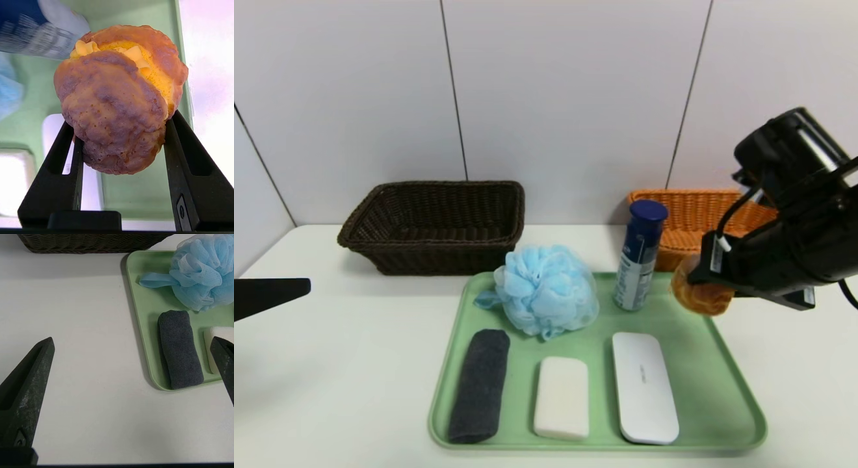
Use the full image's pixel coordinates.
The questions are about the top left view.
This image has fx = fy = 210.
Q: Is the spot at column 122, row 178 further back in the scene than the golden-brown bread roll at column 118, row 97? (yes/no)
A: yes
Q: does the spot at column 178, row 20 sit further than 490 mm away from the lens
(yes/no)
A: no
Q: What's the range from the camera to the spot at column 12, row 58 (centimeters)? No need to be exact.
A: 26 cm
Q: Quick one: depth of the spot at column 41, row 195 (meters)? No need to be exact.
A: 0.08 m
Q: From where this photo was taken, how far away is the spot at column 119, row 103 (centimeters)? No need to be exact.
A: 10 cm
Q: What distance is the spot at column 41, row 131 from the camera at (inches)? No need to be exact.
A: 10 in
